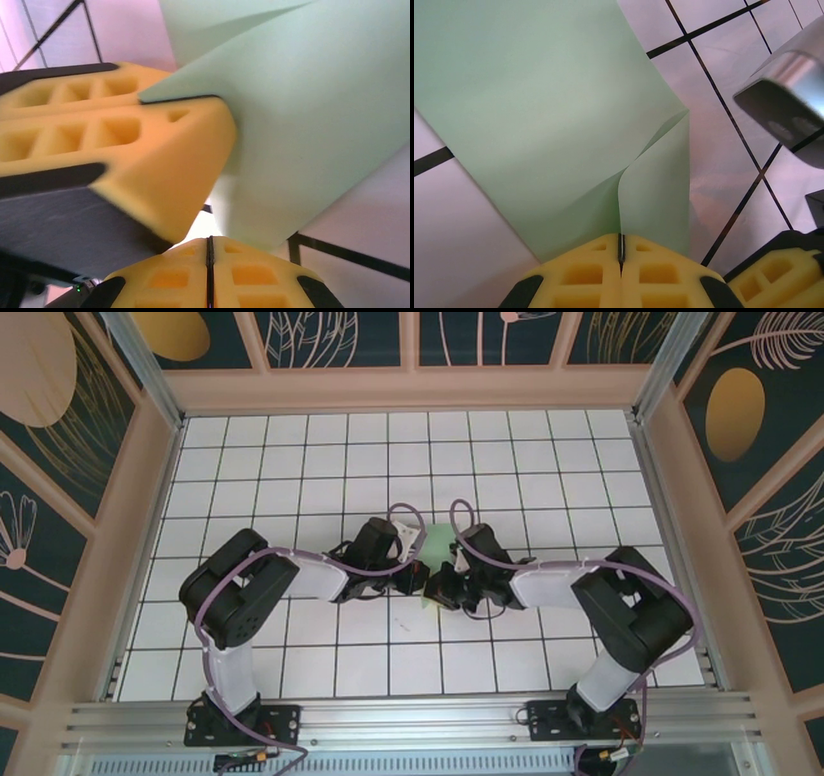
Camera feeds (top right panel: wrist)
depth reading for the paper @ column 543, row 116 = 0.094 m.
the paper @ column 543, row 116 L/R of the fingertips = Left.
required vertical end effector shift to the paper @ column 543, row 116, wrist frame = 0.044 m up.
